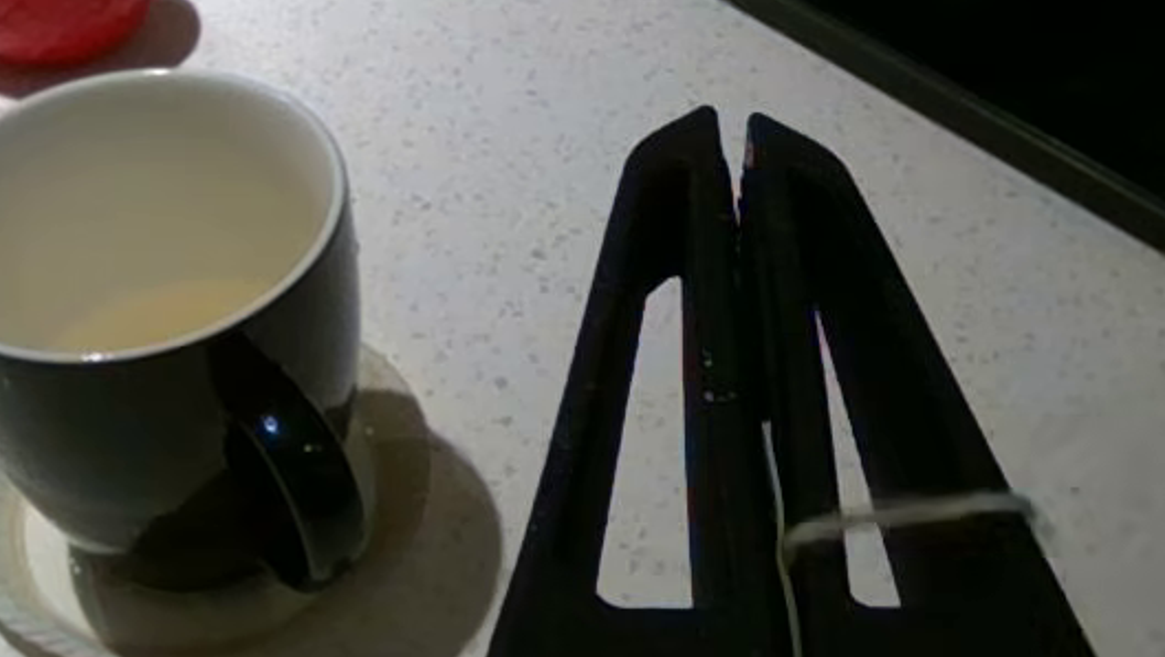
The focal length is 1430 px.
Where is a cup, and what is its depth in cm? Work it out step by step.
Location: (124, 237)
Edge pixels: (116, 73), (144, 583)
Apparent size = √((144 − 116)² + (583 − 73)²) = 511 px
Actual size ≈ 11.8 cm
Depth = focal length × actual size ÷ apparent size = 1430 × 11.8 ÷ 511 = 33.0 cm
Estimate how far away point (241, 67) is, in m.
0.49
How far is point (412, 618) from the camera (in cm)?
33.6
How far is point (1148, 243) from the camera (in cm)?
42.7
